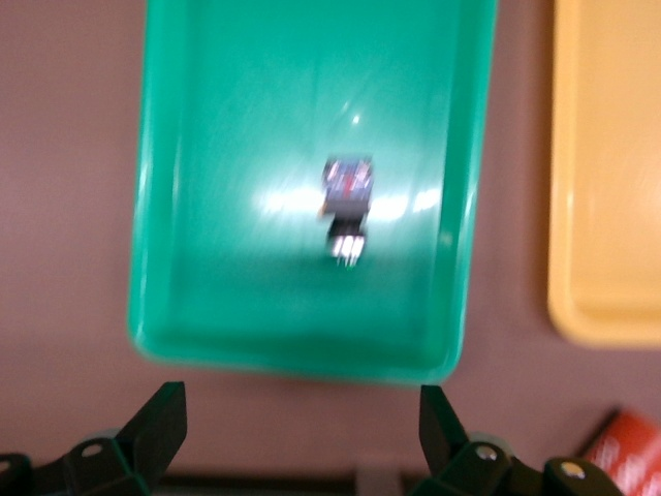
Depth to point x=541, y=398, please. Reply in plain English. The distance from the camera to point x=541, y=398 comes out to 0.319 m.
Distance from camera to point x=446, y=405: does it exceed 0.1 m? Yes or no? Yes
Estimate the distance between the camera and point x=609, y=322. Reply in plain English. The range from the camera to point x=609, y=322 is 0.296 m.
How far from the camera would you say point x=91, y=222 is? Reply in plain English. Seen from the camera, point x=91, y=222 lies at a depth of 0.321 m.
How far are point x=310, y=96 and point x=609, y=322 from each other? Reply in plain English. The vector from point x=310, y=96 to point x=609, y=322 has a length of 0.285 m.
I'd like the distance from the camera to point x=305, y=60. Reply in plain English. The depth of point x=305, y=60 is 0.310 m.
Distance between point x=541, y=398 and point x=91, y=222 please
Reply in plain English. The segment joining point x=541, y=398 and point x=91, y=222 has a length of 0.390 m.
